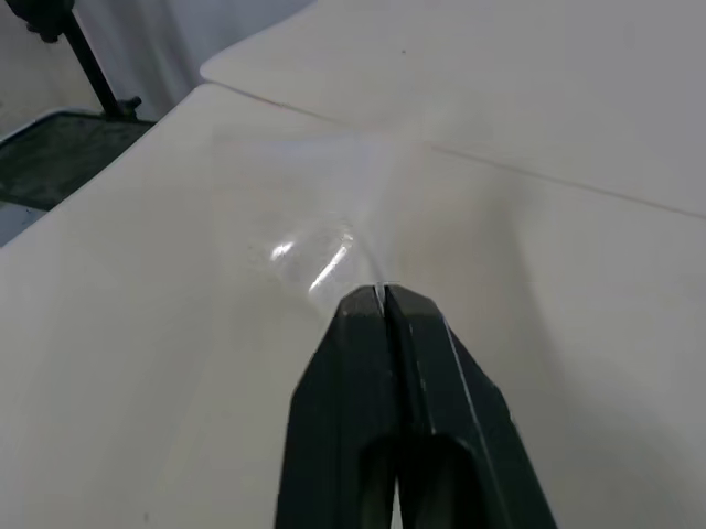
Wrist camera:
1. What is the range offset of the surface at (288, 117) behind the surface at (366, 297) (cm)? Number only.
13.9
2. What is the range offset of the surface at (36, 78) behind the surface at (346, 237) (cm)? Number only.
71.5
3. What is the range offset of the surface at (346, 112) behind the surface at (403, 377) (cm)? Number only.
15.5
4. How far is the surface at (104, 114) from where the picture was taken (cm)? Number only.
85.2
